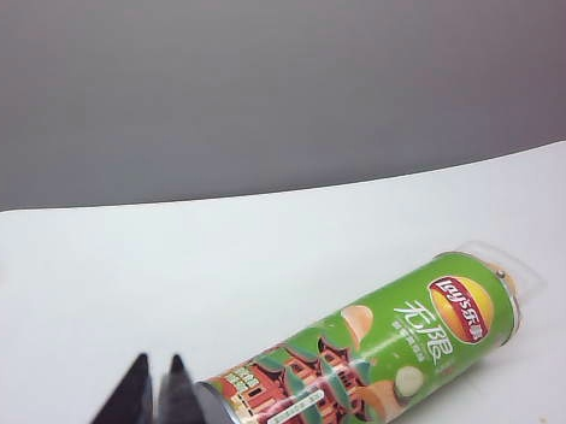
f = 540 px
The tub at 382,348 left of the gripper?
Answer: no
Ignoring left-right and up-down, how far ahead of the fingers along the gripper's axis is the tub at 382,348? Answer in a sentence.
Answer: The approach-axis offset between the TCP and the tub at 382,348 is 14.3 cm.
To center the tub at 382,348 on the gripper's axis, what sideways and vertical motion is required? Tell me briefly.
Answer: The gripper should go 9.9 cm right and 15.3 cm down.
